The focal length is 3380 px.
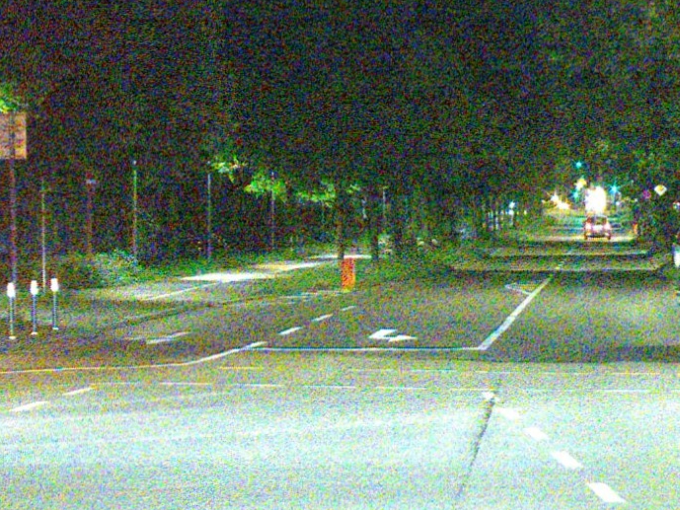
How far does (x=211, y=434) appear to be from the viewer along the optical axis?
24.6 meters

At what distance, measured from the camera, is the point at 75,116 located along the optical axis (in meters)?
67.2

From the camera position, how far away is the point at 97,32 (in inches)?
2610

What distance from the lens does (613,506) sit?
18646 mm

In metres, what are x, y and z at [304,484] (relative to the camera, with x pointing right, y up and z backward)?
(-0.21, -1.35, -20.03)

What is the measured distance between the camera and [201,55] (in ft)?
231

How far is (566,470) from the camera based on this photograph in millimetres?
21626

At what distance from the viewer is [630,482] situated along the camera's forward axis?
67.7 ft

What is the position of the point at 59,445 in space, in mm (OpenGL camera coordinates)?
(-1912, -1295, -23231)

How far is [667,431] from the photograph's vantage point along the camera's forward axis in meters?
26.1

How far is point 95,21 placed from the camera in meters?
66.3

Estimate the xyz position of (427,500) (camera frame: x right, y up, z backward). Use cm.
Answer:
(49, -137, -1899)
